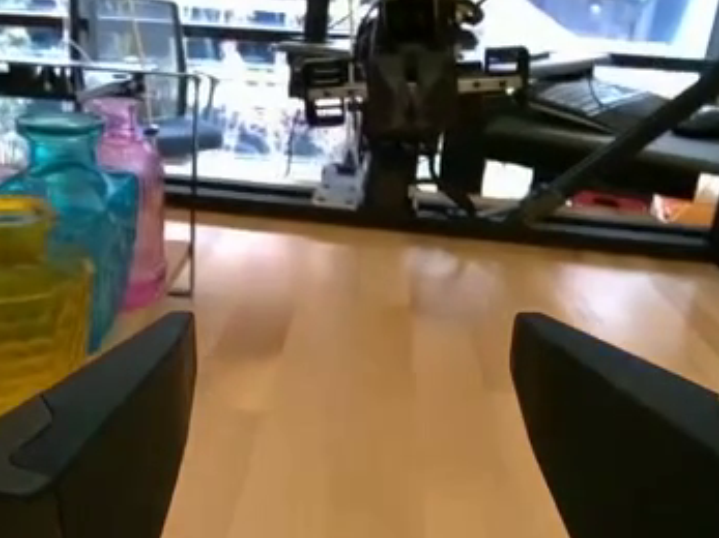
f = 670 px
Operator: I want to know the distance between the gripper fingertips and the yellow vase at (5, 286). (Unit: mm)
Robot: It's 227 mm.
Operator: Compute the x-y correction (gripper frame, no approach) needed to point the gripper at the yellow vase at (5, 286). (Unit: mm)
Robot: Move 135 mm to the left and 71 mm down.
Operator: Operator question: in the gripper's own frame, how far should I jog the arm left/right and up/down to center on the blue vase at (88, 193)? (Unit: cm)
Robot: To line the gripper up with the blue vase at (88, 193) in its own frame, it should move 11.6 cm to the left and 5.0 cm down.
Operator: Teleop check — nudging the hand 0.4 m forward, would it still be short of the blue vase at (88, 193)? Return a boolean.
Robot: false
